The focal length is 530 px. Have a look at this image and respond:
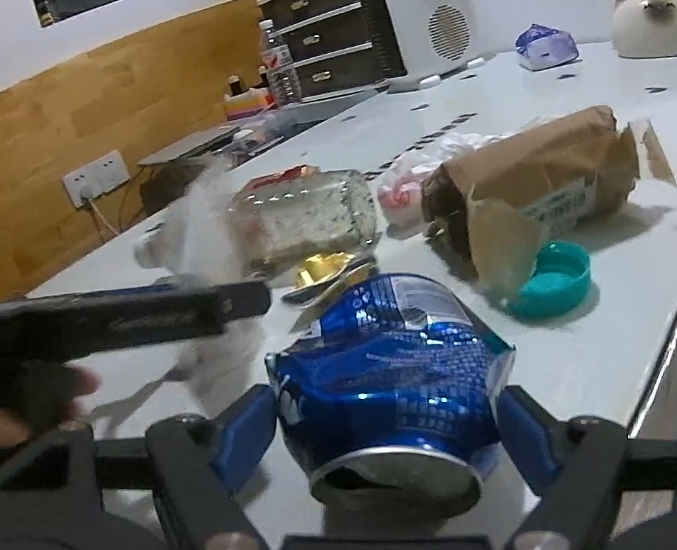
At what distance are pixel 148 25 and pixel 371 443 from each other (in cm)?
143.8

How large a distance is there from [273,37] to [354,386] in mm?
1221

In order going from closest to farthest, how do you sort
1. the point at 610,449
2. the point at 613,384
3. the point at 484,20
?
1. the point at 610,449
2. the point at 613,384
3. the point at 484,20

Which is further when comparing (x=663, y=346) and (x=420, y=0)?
(x=420, y=0)

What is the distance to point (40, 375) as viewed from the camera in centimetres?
18.8

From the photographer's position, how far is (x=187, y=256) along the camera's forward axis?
275 mm

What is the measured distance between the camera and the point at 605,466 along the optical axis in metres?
0.072

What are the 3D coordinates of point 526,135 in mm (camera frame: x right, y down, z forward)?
(110, -83, 290)

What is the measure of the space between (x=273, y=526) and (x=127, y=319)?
100 millimetres

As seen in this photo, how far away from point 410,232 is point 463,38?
2.394 ft

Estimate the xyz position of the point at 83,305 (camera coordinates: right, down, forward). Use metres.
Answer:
(-0.100, 0.012, 0.189)

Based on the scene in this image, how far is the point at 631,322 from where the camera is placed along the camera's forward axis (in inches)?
8.68

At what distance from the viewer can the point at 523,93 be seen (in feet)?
2.222

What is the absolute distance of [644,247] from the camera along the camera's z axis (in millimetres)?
267

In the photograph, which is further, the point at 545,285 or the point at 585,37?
the point at 585,37

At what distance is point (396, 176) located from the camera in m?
0.394

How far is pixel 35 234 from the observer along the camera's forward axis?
114.0 centimetres

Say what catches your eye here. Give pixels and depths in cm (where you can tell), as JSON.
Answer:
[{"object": "gold scrap", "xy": [323, 269], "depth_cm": 33.1}, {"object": "torn brown paper bag", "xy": [536, 184], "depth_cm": 28.2}, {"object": "teal lid", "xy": [550, 283], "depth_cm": 26.2}, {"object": "crushed blue can", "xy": [387, 383]}]
